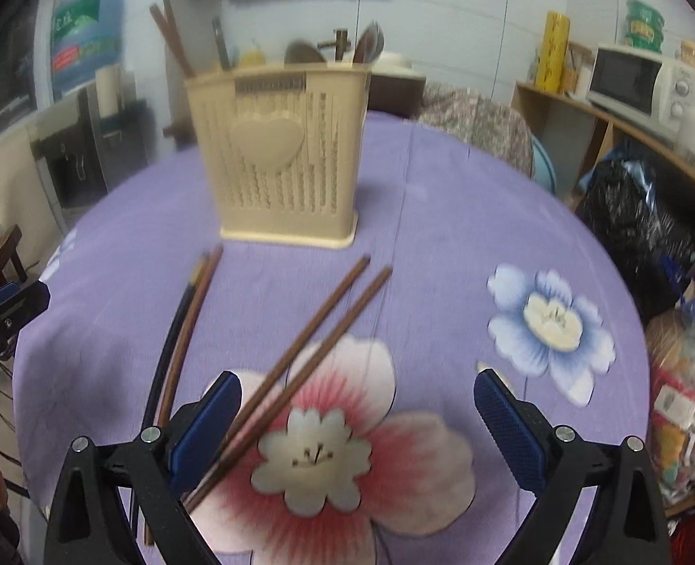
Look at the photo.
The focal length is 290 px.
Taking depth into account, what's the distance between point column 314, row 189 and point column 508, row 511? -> The straight-line distance between point column 314, row 189 and point column 508, row 511 is 25.7 cm.
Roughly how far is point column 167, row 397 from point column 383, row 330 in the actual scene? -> The real-world distance between point column 167, row 397 and point column 383, row 330 is approximately 15.1 cm.
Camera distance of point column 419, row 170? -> The distance between the camera and point column 419, row 170 comes out to 38.2 cm.
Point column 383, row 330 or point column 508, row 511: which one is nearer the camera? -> Of point column 383, row 330 and point column 508, row 511, nearest the camera position is point column 508, row 511.
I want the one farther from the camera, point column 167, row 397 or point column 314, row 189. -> Measured from the camera, the farther of point column 167, row 397 and point column 314, row 189 is point column 314, row 189.
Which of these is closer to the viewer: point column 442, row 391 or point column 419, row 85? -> Of point column 442, row 391 and point column 419, row 85, the lower depth value goes to point column 442, row 391.
